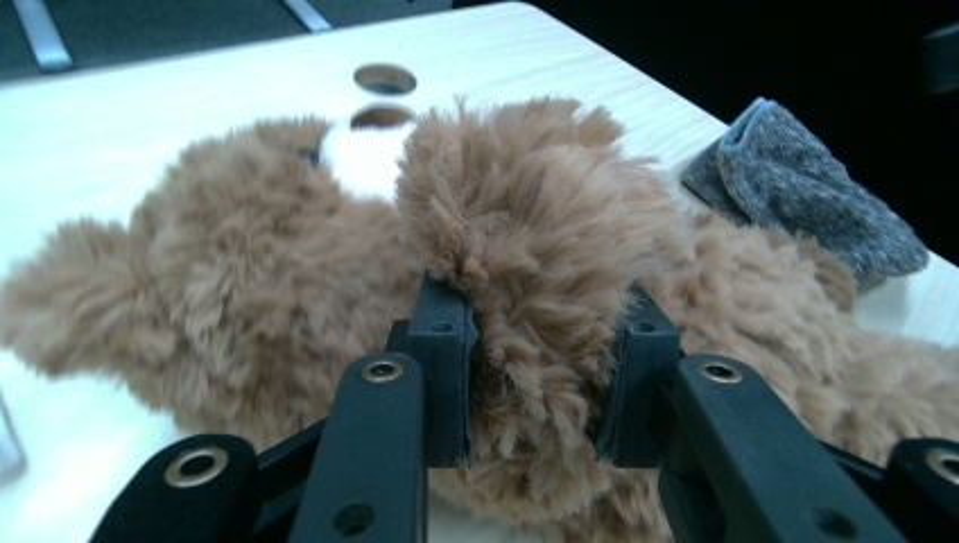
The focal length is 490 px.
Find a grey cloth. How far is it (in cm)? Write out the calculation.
Location: (808, 193)
Opposite edges: (724, 136), (878, 283)
Apparent span = √((878 - 724)² + (283 - 136)²) = 213 px
Physical span ≈ 12.9 cm
Depth = focal length × physical span / apparent span = 490 × 12.9 / 213 = 29.7 cm
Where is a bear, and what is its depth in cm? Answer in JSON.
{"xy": [258, 261], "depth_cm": 11.1}
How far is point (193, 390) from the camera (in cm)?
10.2
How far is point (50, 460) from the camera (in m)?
0.178
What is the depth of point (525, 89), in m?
0.421
